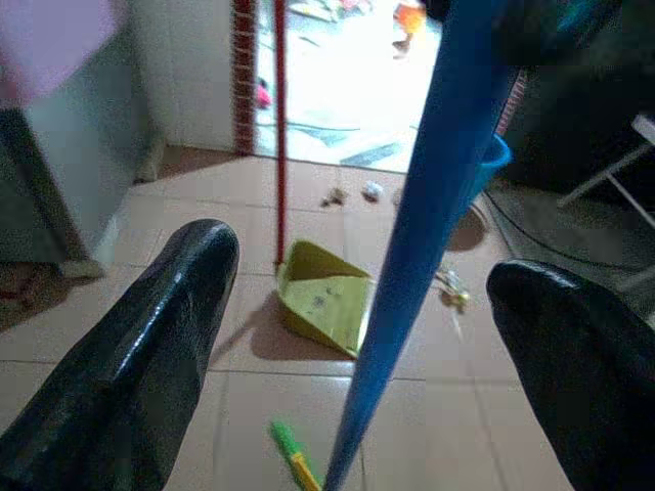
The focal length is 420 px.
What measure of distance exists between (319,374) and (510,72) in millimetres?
925

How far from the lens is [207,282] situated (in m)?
0.082

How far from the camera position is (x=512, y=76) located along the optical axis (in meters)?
0.096

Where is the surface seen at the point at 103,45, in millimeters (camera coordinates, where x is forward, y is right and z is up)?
(981, -541, 473)

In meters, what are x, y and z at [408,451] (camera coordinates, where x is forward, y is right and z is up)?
(0.869, 0.162, -0.435)

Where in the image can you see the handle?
[420,234]

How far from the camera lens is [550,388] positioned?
0.261 feet

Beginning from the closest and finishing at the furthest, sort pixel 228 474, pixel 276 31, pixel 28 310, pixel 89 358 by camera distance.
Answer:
1. pixel 89 358
2. pixel 276 31
3. pixel 228 474
4. pixel 28 310

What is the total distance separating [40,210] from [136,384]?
994 mm

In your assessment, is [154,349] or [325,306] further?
[325,306]

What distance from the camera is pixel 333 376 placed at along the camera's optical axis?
957mm

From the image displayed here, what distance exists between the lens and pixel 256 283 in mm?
1103

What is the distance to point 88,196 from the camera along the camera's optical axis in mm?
947

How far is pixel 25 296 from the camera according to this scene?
3.059 feet

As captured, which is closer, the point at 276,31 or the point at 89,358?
the point at 89,358

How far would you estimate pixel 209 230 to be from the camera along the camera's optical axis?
94mm

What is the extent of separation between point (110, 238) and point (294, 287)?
49.9cm
